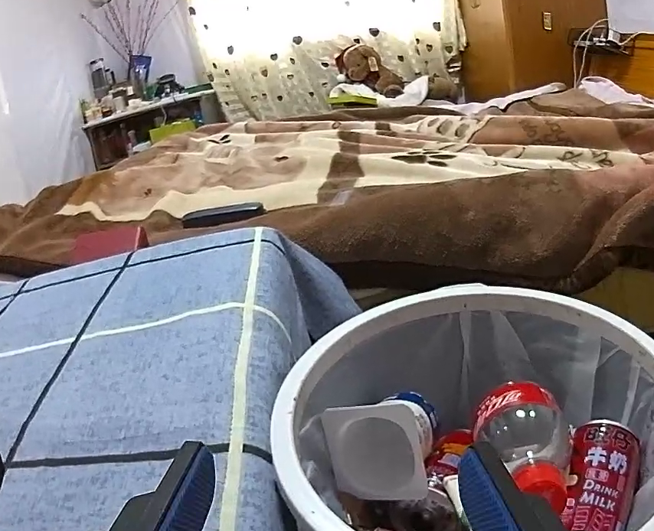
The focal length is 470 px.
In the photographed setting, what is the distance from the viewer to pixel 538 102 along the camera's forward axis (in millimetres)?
1614

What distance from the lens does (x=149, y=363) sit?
0.312 metres

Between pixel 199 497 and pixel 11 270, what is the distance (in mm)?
793

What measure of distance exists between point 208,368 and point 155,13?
2.786m

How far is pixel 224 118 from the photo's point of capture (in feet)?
8.401

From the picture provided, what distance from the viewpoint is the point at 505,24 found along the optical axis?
70.06 inches

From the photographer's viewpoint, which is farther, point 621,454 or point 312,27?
point 312,27

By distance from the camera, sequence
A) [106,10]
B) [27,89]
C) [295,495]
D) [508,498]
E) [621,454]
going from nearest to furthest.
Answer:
[508,498]
[295,495]
[621,454]
[27,89]
[106,10]

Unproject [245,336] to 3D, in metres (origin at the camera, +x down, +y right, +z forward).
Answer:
(0.049, -0.057, 0.327)

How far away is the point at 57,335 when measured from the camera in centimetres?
38.0

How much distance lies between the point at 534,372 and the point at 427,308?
96 mm

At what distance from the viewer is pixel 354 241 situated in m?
0.656

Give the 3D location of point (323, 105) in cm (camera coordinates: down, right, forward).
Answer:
(-94.2, -2.1, 266.2)

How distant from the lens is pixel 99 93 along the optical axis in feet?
7.833

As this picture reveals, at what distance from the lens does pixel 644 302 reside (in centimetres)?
65.3

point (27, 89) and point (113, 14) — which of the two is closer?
point (27, 89)

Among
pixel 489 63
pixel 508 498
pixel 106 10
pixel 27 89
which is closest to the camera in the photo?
pixel 508 498

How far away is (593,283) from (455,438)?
476 millimetres

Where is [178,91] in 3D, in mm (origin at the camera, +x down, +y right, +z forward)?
(-967, -797, 2370)

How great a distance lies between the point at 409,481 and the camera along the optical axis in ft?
0.819

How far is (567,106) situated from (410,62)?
4.329 ft

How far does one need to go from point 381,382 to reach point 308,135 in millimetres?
1177

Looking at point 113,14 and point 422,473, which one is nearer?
point 422,473
